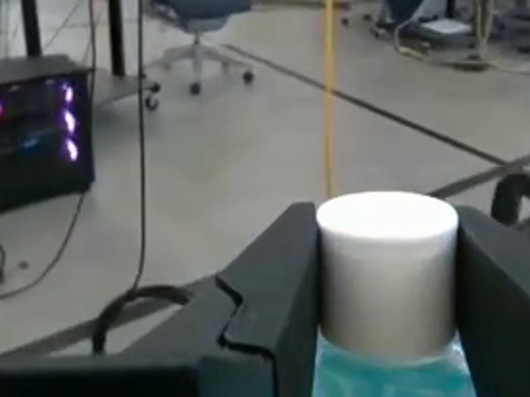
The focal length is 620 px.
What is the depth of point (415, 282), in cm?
9.0
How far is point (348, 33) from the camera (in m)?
4.96
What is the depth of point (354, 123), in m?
3.14
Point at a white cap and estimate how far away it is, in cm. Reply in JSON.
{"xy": [388, 231], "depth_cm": 9.1}
